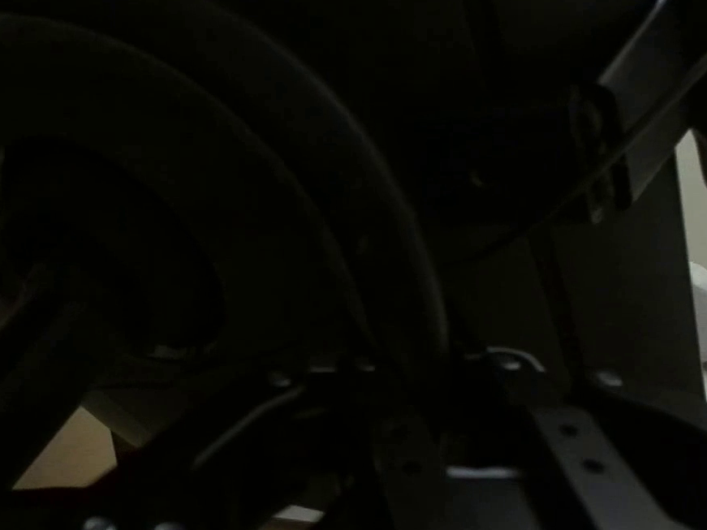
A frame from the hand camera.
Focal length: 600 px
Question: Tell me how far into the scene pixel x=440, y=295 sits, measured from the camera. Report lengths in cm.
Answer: It's 14.5 centimetres away.

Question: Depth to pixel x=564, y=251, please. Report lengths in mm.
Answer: It's 228 millimetres away.

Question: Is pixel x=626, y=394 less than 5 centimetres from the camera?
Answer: No.

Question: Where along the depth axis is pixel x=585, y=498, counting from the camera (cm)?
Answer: Roughly 8.2 centimetres from the viewpoint.

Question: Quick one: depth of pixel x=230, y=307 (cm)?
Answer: Approximately 23.1 centimetres.

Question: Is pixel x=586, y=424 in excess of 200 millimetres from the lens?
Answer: No.

